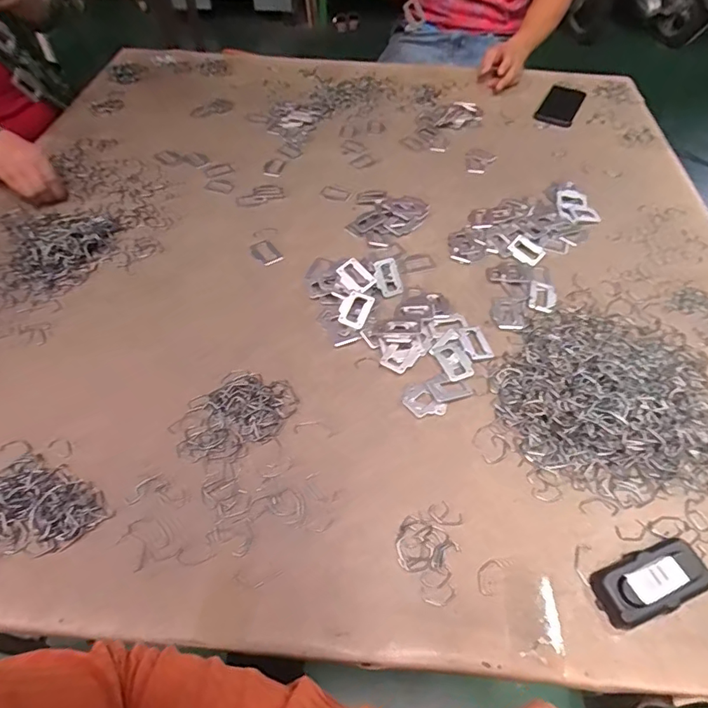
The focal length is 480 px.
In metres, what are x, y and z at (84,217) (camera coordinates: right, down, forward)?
(-0.423, -0.215, 0.754)

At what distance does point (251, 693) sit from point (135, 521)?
261 millimetres

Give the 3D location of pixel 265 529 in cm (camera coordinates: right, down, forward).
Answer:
(-8.8, 17.5, 47.9)

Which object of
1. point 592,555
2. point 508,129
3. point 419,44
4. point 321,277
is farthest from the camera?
point 419,44

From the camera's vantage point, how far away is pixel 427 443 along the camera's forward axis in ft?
1.767

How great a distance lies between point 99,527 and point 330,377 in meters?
0.288

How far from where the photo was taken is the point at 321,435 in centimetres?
54.5

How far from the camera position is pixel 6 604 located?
0.433m

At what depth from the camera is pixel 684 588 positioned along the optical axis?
0.431 meters

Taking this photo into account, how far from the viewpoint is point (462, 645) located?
1.386 feet

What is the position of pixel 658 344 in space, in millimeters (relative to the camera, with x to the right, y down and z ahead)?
(403, -12, 638)

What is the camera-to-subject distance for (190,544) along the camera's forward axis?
1.526 feet

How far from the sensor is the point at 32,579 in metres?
0.445

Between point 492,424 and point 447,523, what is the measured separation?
13.1cm

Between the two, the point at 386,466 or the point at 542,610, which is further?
the point at 386,466

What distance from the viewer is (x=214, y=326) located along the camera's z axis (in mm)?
650

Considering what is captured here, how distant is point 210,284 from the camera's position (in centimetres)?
68.4

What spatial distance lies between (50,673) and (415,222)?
2.300 ft

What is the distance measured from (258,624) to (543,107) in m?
1.142

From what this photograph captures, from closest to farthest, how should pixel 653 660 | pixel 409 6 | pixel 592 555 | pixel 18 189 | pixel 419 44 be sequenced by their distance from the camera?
pixel 653 660, pixel 592 555, pixel 18 189, pixel 409 6, pixel 419 44

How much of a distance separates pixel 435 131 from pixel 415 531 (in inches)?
32.39

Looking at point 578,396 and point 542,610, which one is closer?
point 542,610

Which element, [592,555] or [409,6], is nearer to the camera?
[592,555]
